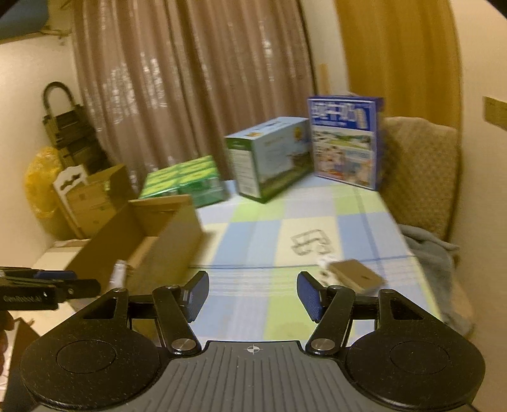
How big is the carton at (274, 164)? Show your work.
Actual size ≈ 22.9 cm
Opposite edges: (265, 122), (281, 191)
Apparent size = √((281 - 265)² + (191 - 122)²) = 71 px
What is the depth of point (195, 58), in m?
1.32
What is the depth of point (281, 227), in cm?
60.9
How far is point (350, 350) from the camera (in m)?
0.05
